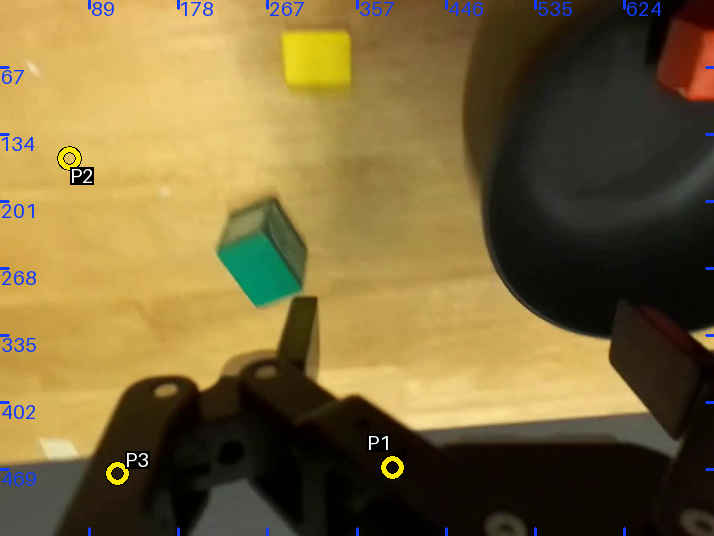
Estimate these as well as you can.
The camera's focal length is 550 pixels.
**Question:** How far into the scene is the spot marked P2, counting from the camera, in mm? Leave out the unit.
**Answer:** 269

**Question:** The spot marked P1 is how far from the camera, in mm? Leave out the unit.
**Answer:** 81

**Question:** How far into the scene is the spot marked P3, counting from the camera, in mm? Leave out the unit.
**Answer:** 85

